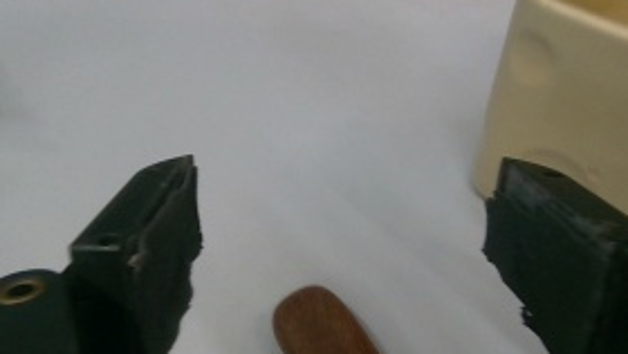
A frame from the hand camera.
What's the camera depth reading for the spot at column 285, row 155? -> approximately 26.6 centimetres
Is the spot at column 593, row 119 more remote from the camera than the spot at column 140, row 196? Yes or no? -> yes
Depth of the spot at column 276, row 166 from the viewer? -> approximately 26.1 centimetres
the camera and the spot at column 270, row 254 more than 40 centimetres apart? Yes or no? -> no
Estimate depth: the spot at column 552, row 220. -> approximately 8.2 centimetres
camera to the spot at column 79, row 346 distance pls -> approximately 6.1 centimetres
